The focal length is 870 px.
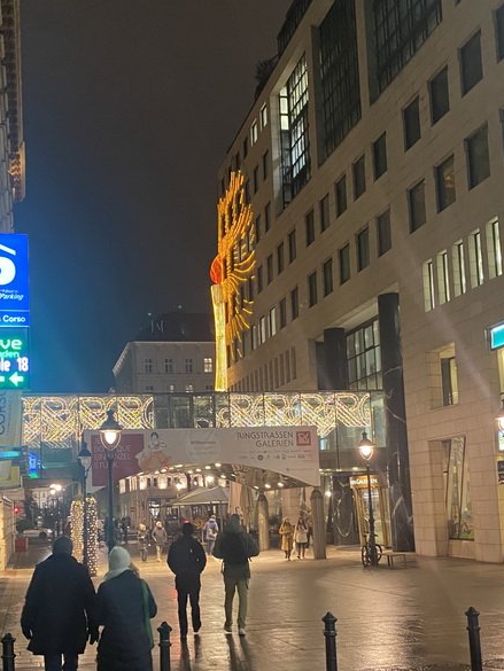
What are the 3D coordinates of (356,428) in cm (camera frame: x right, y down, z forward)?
(431, 389, 3625)

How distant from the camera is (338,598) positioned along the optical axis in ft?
64.8

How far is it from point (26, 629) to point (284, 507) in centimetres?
3913

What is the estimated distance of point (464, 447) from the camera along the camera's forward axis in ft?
105

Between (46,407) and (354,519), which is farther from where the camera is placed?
(354,519)

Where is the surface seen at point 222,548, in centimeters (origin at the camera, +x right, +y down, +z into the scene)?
(-51, 367, 1464)

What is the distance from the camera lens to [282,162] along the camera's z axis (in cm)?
5217

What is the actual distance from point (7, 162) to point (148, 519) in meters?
23.9

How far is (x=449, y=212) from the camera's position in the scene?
31.8 metres

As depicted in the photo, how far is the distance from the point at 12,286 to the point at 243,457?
18.3m

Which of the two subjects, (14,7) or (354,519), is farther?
(354,519)

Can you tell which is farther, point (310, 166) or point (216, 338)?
point (216, 338)

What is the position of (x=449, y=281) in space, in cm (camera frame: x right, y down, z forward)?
(704, -188, 3213)

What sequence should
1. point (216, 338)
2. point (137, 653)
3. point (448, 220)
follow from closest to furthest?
1. point (137, 653)
2. point (448, 220)
3. point (216, 338)

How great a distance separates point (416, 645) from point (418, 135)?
83.8ft

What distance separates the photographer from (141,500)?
201 ft

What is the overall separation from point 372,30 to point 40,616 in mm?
36331

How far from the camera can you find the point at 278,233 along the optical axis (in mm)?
52084

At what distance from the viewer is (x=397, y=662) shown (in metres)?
11.6

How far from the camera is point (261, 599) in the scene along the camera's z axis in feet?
65.5

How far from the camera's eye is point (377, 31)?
39596 mm

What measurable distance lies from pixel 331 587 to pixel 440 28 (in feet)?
68.7

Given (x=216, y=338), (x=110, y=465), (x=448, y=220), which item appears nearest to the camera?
(x=110, y=465)
